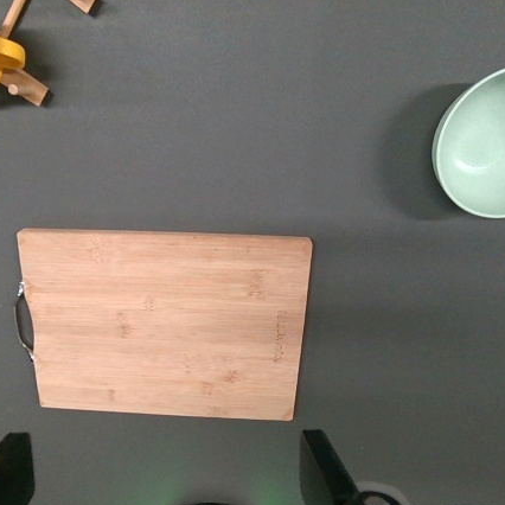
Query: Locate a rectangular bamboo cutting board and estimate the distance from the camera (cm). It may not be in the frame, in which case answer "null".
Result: (164,324), 54.8 cm
